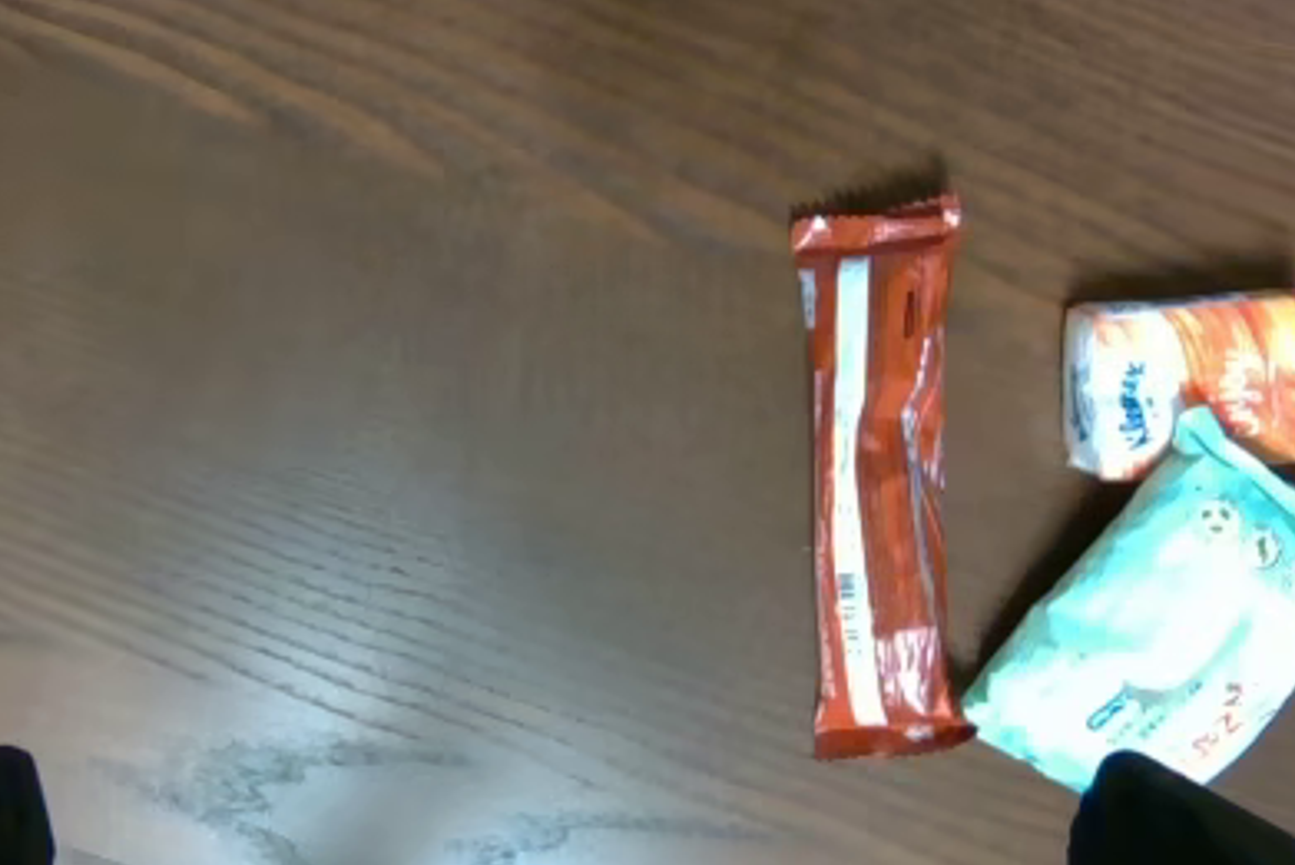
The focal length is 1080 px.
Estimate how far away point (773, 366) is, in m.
0.354
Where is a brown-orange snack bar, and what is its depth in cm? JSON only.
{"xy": [876, 260], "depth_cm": 33.6}
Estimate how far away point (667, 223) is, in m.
0.350
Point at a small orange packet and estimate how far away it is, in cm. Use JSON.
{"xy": [1230, 356], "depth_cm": 32.6}
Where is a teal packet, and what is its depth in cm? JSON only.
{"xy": [1150, 664], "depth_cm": 32.7}
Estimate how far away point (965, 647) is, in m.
0.364
